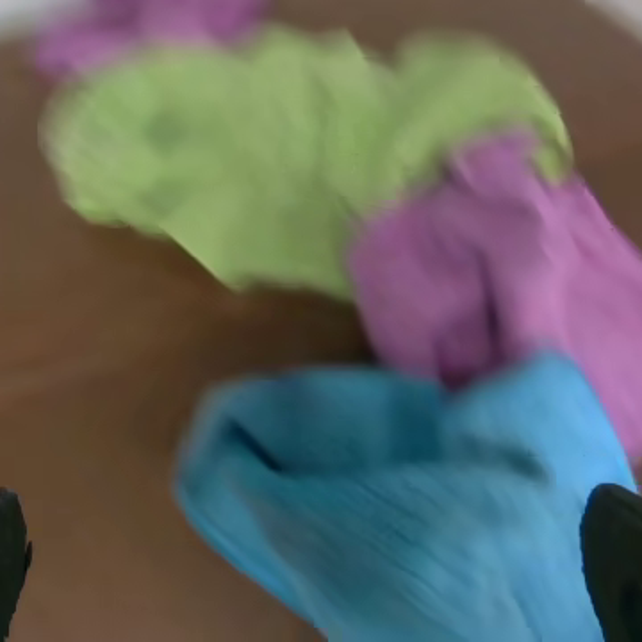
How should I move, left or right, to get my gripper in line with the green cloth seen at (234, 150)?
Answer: left
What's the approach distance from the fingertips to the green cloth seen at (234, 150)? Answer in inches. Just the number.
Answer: 10.3
